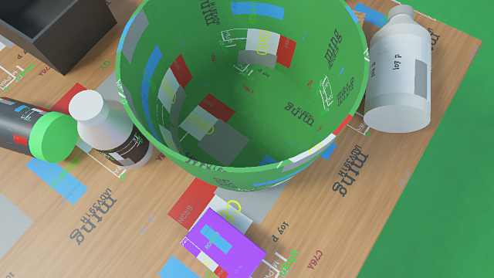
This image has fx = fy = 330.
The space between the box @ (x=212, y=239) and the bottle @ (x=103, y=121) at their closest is 3.9 inches.
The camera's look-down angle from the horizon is 68°.
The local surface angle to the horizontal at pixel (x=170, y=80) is 81°.
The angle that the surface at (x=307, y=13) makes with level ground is 85°.
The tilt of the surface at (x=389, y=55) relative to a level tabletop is 37°.
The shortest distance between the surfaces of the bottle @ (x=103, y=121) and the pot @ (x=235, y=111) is 0.7 inches.
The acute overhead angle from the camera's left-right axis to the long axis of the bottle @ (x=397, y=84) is 78°.
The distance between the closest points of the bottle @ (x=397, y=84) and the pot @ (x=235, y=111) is 1.6 inches.
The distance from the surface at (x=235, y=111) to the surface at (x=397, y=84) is 7.3 inches.
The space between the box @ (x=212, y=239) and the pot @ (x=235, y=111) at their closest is 0.9 inches.
